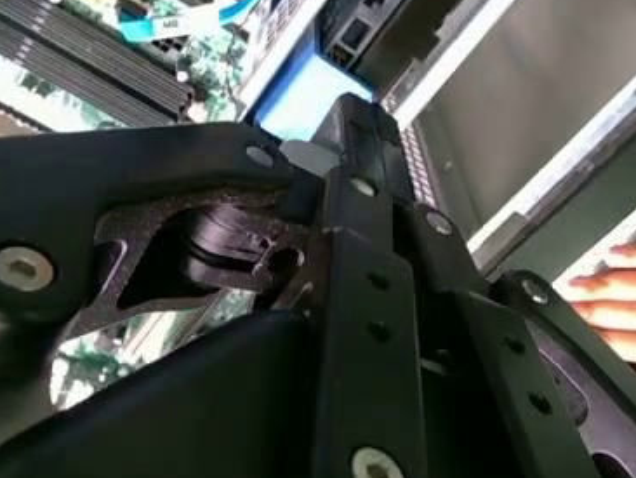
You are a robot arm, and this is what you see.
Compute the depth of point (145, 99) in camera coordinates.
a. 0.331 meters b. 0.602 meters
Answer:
a
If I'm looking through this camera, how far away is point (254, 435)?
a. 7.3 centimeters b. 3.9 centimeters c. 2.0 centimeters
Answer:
a
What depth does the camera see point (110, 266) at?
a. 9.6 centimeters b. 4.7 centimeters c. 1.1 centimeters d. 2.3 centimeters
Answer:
a
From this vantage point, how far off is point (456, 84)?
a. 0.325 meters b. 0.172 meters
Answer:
a
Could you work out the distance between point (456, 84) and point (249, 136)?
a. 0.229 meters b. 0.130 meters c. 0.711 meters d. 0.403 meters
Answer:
a
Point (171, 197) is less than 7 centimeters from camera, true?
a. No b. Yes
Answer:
a
